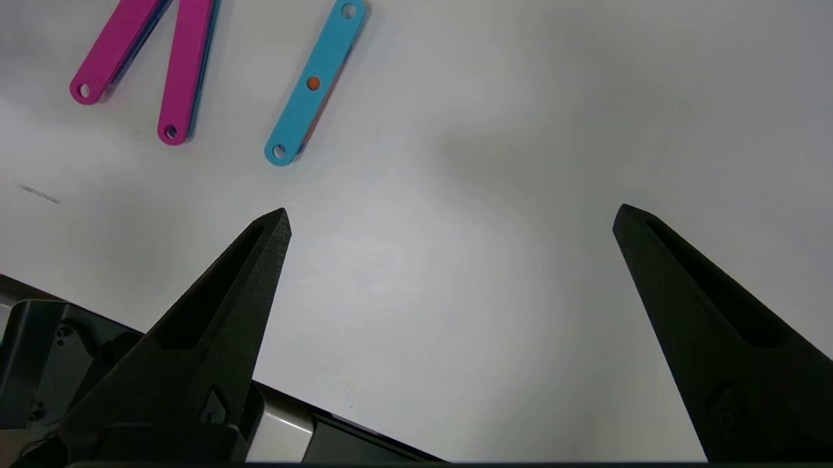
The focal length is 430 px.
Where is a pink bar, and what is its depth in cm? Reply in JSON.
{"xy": [192, 30], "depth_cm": 27.7}
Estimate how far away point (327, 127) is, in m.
0.292
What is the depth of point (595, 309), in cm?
29.8
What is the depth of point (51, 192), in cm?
31.6
